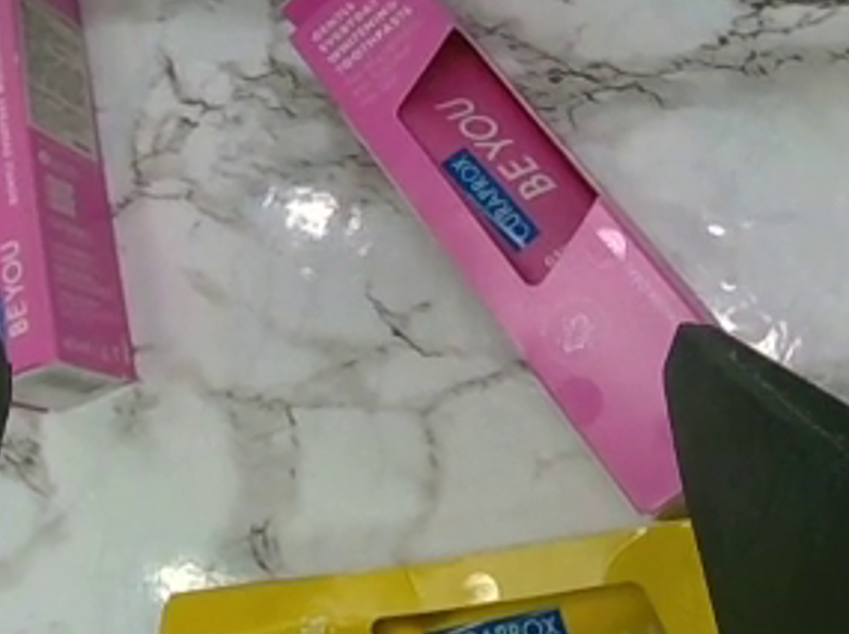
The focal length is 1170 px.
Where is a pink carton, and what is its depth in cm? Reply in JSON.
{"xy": [531, 230], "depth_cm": 27.7}
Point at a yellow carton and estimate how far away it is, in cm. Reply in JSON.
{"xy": [597, 623], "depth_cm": 24.6}
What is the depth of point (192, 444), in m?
0.335
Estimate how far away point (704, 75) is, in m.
0.300
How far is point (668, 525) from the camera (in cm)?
23.8
